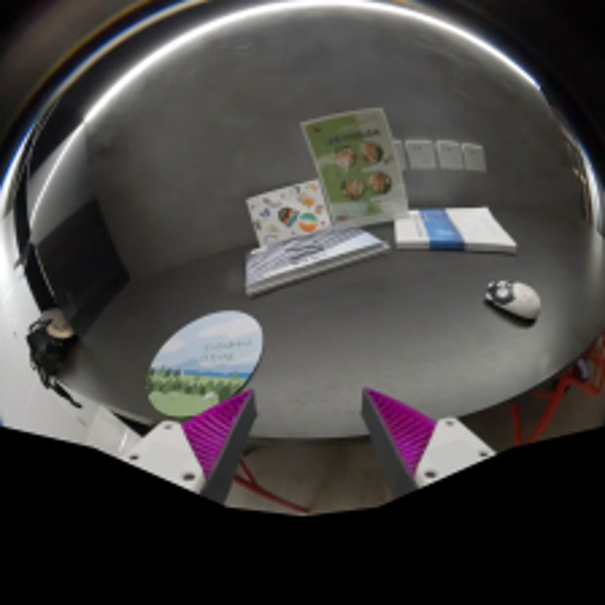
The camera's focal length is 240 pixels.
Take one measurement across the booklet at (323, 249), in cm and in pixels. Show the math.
Actual span ~ 31.0 cm
Opposite edges: (246, 275), (372, 233)
Span in pixels = sqrt((372 - 246)**2 + (275 - 233)**2) = 133 px
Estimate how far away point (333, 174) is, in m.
0.532
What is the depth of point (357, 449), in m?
1.019
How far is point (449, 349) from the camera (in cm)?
23.6
